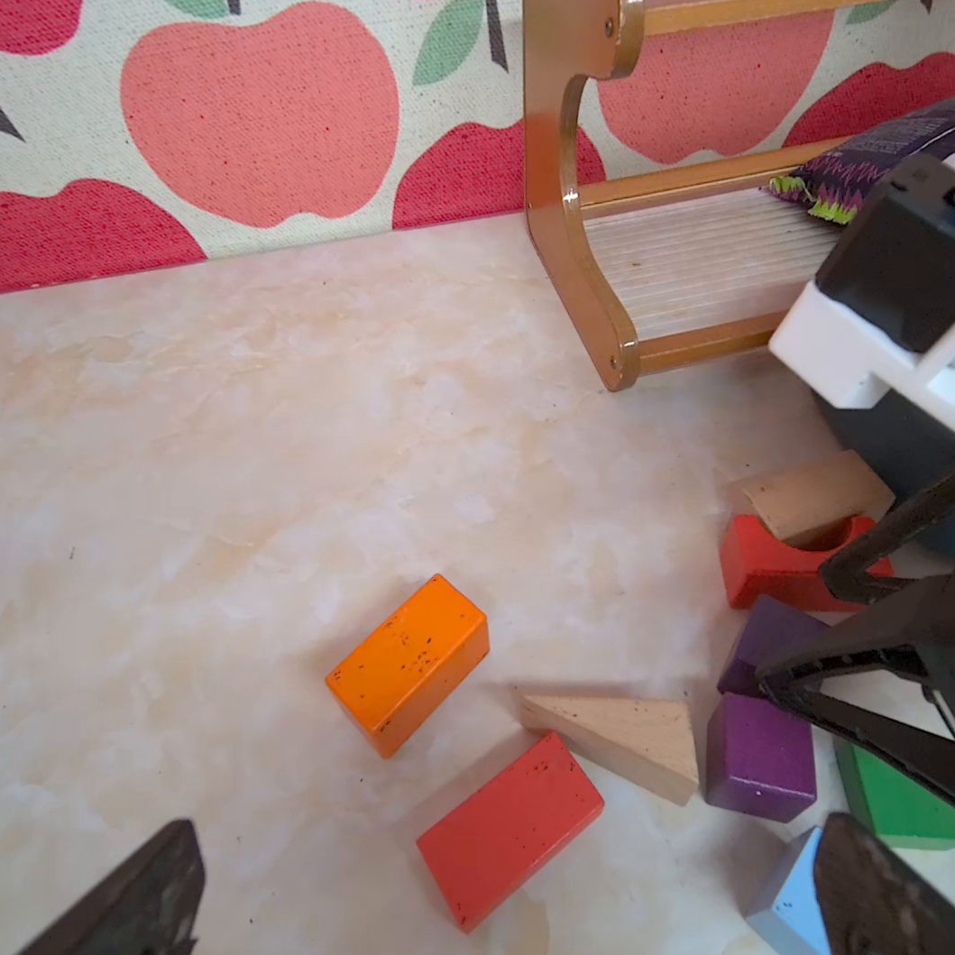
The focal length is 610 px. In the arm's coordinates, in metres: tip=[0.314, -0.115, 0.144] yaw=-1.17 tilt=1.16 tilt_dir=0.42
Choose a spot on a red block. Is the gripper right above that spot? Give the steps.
Red block: at (506, 827)
Where the gripper would land: (517, 940)
Error right in the image ~ -0.003 m
Error up in the image ~ 0.028 m
Image right, in the arm's axes = (cos(yaw), sin(yaw)) = (cos(-1.17), sin(-1.17)) = (0.390, -0.921)
Image up, in the arm's axes = (-sin(yaw), cos(yaw)) = (0.921, 0.390)
Move = error right * image right + error up * image up = -0.003 * (0.390, -0.921) + 0.028 * (0.921, 0.390) = (0.025, 0.014) m
New position = tip + move = (0.314, -0.115) + (0.025, 0.014) = (0.339, -0.101) m
Length of the move = sqrt(0.025**2 + 0.014**2) = 0.029 m
Lined up (within 0.02 m)? 0.029 >= 0.02, so no
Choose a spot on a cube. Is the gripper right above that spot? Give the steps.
Cube: at (760, 757)
Where the gripper would land: (517, 940)
Error right in the image ~ 0.081 m
Error up in the image ~ 0.044 m
Image right, in the arm's axes = (cos(yaw), sin(yaw)) = (cos(-1.17), sin(-1.17)) = (0.390, -0.921)
Image up, in the arm's axes = (-sin(yaw), cos(yaw)) = (0.921, 0.390)
Move = error right * image right + error up * image up = 0.081 * (0.390, -0.921) + 0.044 * (0.921, 0.390) = (0.072, -0.057) m
New position = tip + move = (0.314, -0.115) + (0.072, -0.057) = (0.386, -0.172) m
Length of the move = sqrt(0.072**2 + (-0.057)**2) = 0.092 m
Lined up (within 0.02 m)? 0.092 >= 0.02, so no
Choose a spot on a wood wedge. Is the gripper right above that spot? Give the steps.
Wood wedge: at (621, 746)
Where the gripper would land: (517, 940)
Error right in the image ~ 0.037 m
Error up in the image ~ 0.048 m
Image right, in the arm's axes = (cos(yaw), sin(yaw)) = (cos(-1.17), sin(-1.17)) = (0.390, -0.921)
Image up, in the arm's axes = (-sin(yaw), cos(yaw)) = (0.921, 0.390)
Move = error right * image right + error up * image up = 0.037 * (0.390, -0.921) + 0.048 * (0.921, 0.390) = (0.059, -0.015) m
New position = tip + move = (0.314, -0.115) + (0.059, -0.015) = (0.373, -0.130) m
Length of the move = sqrt(0.059**2 + (-0.015)**2) = 0.061 m
Lined up (within 0.02 m)? 0.061 >= 0.02, so no
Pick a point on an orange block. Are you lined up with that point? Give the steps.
Orange block: at (409, 664)
Where the gripper would land: (517, 940)
Error right in the image ~ -0.038 m
Error up in the image ~ 0.078 m
Image right, in the arm's axes = (cos(yaw), sin(yaw)) = (cos(-1.17), sin(-1.17)) = (0.390, -0.921)
Image up, in the arm's axes = (-sin(yaw), cos(yaw)) = (0.921, 0.390)
Move = error right * image right + error up * image up = -0.038 * (0.390, -0.921) + 0.078 * (0.921, 0.390) = (0.057, 0.065) m
New position = tip + move = (0.314, -0.115) + (0.057, 0.065) = (0.371, -0.050) m
Length of the move = sqrt(0.057**2 + 0.065**2) = 0.086 m
Lined up (within 0.02 m)? 0.086 >= 0.02, so no
